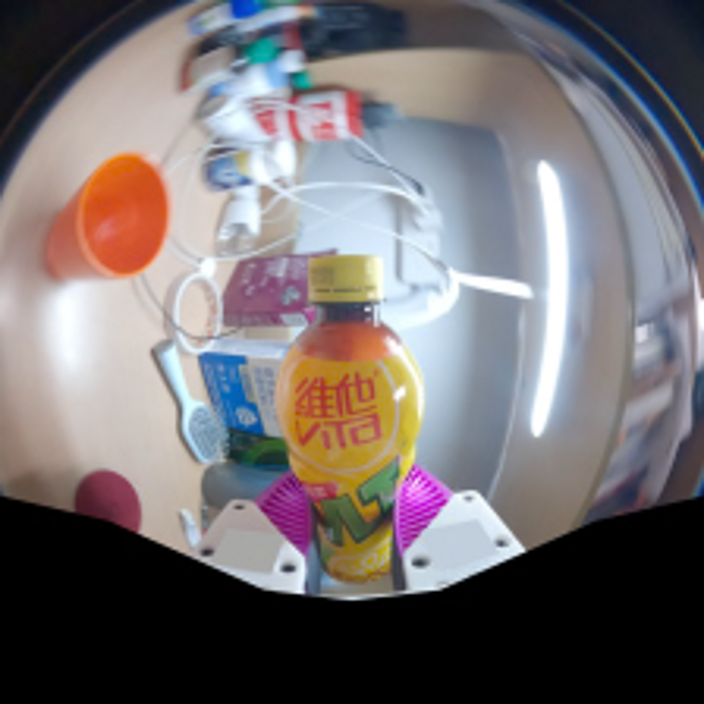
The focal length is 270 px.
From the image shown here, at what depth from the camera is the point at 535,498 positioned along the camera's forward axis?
31.4cm

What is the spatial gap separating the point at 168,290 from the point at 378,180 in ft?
1.475

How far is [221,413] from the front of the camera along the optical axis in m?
0.340

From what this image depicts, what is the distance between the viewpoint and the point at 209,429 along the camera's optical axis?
0.304 m

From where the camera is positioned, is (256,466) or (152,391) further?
(256,466)

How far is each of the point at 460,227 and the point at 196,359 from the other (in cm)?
51.8

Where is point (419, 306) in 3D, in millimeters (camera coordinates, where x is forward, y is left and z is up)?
(526, -129, 87)

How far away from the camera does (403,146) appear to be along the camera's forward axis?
460 millimetres

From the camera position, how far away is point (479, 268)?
1.632 feet

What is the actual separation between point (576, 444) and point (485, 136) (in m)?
0.647

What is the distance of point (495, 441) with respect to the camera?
0.550 m

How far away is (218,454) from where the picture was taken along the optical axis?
0.310 meters

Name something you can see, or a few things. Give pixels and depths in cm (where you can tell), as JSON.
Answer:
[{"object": "orange cup", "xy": [117, 212]}, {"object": "bottle", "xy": [350, 425]}, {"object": "pale table", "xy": [121, 369], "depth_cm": 18.0}]

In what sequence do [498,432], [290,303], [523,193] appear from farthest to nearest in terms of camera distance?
1. [498,432]
2. [523,193]
3. [290,303]

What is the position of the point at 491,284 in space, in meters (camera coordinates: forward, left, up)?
(0.274, -0.155, 0.074)

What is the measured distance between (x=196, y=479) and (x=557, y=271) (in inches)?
19.74

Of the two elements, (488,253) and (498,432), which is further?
(498,432)

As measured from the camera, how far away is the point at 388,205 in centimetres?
49.8
